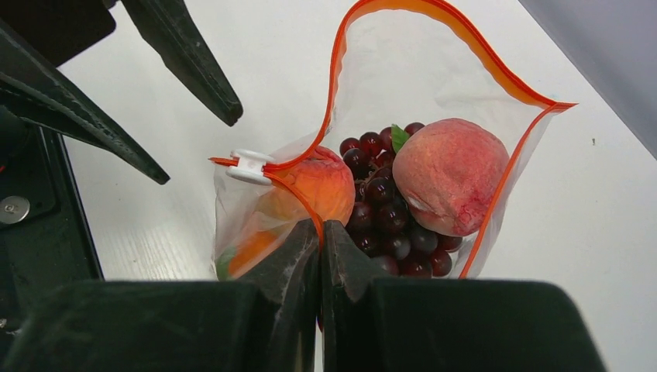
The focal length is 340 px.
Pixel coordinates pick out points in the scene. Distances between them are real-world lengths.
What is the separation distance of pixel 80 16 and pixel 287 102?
0.958 feet

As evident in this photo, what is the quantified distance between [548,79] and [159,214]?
22.63 inches

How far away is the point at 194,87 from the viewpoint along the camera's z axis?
14.6cm

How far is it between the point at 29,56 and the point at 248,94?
0.33m

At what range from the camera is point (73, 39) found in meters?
0.15

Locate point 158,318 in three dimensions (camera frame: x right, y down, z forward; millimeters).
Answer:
(-16, 12, 31)

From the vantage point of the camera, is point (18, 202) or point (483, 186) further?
point (18, 202)

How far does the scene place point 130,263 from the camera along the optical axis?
0.34 metres

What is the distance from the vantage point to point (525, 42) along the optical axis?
0.53 metres

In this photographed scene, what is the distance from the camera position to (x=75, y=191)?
0.36 m

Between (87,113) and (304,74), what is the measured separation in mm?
364

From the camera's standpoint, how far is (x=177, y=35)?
0.410ft

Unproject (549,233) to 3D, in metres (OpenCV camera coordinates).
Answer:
(0.278, 0.061, 0.411)

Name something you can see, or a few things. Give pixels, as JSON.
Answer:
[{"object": "orange-red zipper", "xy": [342, 47]}]

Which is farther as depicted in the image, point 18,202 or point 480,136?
point 18,202

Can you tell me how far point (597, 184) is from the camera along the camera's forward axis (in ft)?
1.47

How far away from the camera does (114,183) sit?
0.37m

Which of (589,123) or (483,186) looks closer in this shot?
(483,186)
